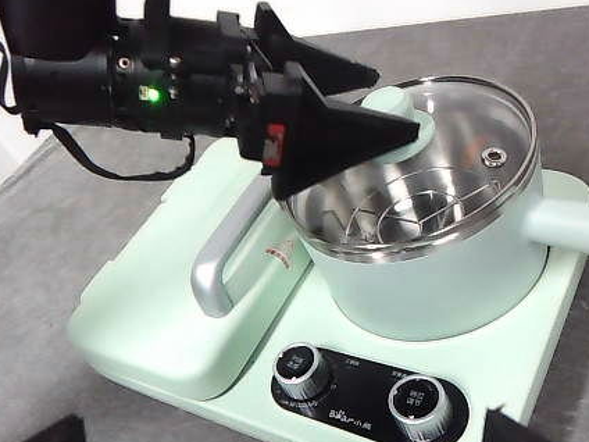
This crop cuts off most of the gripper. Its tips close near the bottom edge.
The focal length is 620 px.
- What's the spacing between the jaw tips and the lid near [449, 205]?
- 29.3 centimeters
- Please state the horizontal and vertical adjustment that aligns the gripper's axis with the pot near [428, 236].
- right 7.9 centimeters / down 2.9 centimeters
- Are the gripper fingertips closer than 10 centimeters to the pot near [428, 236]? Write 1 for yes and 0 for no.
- 0
